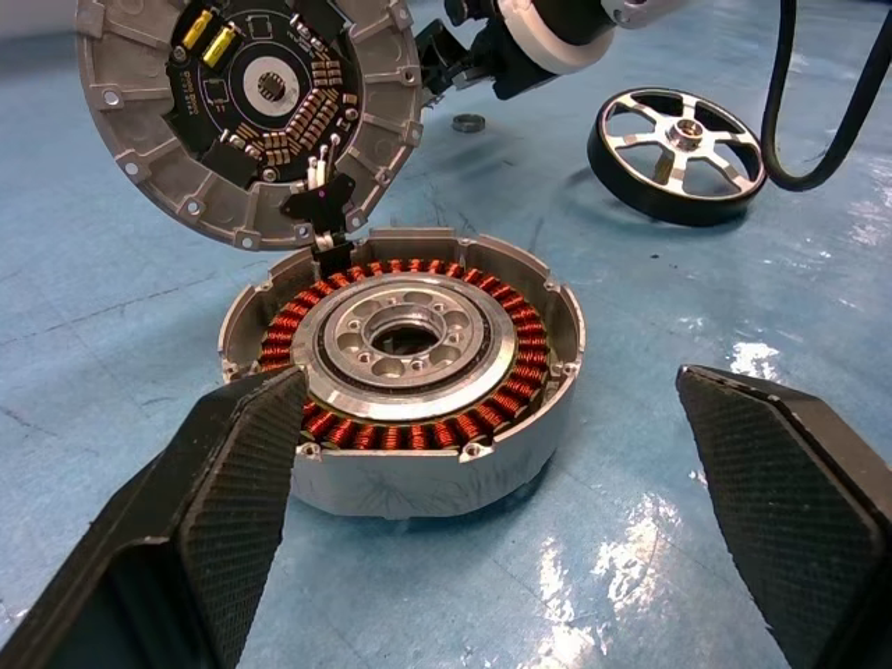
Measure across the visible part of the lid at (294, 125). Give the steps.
Real size ≈ 9.2 cm
Edge pixels: (98, 125), (421, 125)
Size in pixels = 421 - 98 = 323 px
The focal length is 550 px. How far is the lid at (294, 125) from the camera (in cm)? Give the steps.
Distance = focal length * real size / size in pixels = 550 * 9.2 / 323 = 15.7 cm
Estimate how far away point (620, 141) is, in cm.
27.3
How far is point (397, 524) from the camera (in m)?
0.14
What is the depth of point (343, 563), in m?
0.13
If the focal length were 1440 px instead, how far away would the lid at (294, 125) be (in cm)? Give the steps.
Distance = focal length * real size / size in pixels = 1440 * 9.2 / 323 = 41.0 cm
